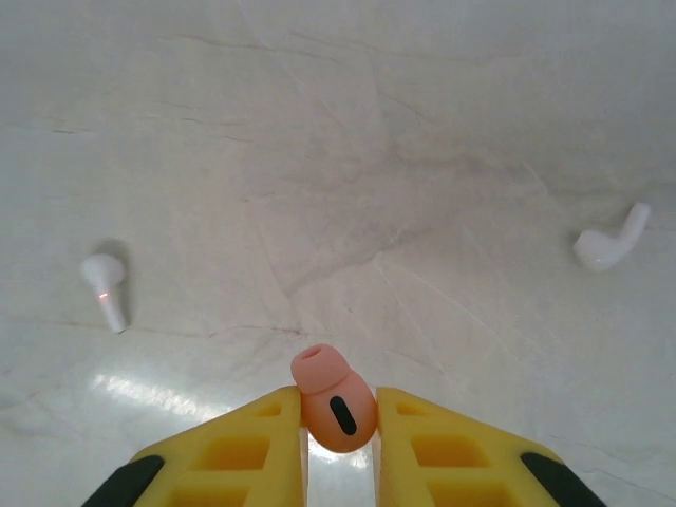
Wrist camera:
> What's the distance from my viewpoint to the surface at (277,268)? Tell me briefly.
The distance from the camera to the surface at (277,268) is 0.171 m.
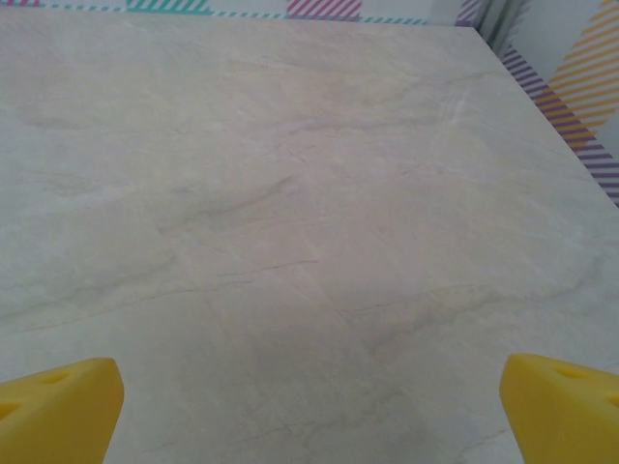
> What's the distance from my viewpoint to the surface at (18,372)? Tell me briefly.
The distance from the camera to the surface at (18,372) is 0.171 m.
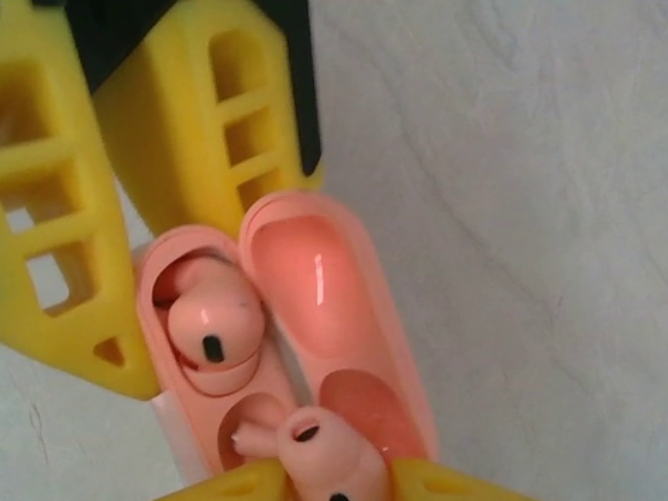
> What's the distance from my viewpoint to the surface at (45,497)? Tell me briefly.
The distance from the camera to the surface at (45,497) is 0.274 m.
